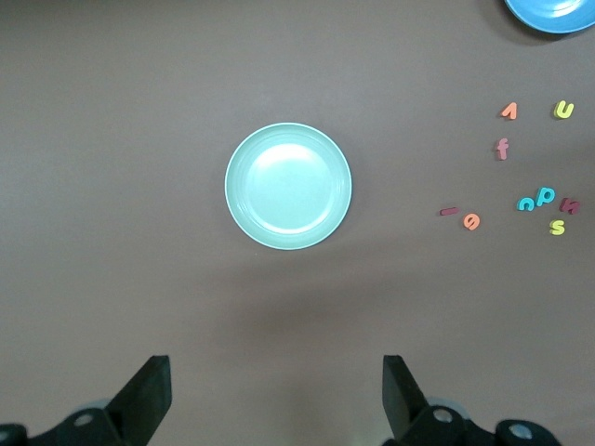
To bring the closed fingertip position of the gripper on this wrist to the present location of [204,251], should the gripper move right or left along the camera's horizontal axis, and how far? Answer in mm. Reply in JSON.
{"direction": "left", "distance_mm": 149}

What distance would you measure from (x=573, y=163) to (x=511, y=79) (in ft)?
0.557

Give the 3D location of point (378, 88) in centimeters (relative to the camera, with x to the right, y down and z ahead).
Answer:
(12.2, -21.6, 55.9)

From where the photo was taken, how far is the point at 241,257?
1.975 ft

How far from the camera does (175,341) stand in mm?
625

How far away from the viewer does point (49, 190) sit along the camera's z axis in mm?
585

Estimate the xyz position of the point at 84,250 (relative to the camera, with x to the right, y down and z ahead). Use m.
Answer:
(-0.363, 0.039, 0.601)

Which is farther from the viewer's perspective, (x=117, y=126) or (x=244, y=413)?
(x=244, y=413)

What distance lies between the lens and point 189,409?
646 mm

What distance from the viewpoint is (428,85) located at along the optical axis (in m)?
0.558

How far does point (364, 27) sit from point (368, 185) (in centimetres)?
24.0

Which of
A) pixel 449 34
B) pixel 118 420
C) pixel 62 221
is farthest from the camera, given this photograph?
pixel 62 221

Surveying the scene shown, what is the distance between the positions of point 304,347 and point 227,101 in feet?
1.409

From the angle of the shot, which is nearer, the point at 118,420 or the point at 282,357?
the point at 118,420

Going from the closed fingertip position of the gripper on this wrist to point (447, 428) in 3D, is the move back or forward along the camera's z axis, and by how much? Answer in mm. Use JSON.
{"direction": "back", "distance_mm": 66}

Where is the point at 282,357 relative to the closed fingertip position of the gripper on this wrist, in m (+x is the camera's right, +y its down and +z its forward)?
(-0.022, 0.166, 0.465)

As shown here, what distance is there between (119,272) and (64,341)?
16.5 cm

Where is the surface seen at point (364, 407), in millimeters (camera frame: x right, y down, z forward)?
(116, 324, 644)

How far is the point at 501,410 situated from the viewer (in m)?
0.643

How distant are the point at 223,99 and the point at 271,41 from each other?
0.115m

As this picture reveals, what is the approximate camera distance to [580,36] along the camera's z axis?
544 mm

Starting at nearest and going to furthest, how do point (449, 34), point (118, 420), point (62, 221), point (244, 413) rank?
point (118, 420) → point (449, 34) → point (62, 221) → point (244, 413)

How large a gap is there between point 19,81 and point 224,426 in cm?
67.0

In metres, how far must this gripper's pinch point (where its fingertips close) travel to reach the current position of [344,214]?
0.419

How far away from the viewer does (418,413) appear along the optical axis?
0.111 m

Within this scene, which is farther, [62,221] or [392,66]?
[62,221]

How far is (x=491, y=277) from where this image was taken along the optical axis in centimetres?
60.6
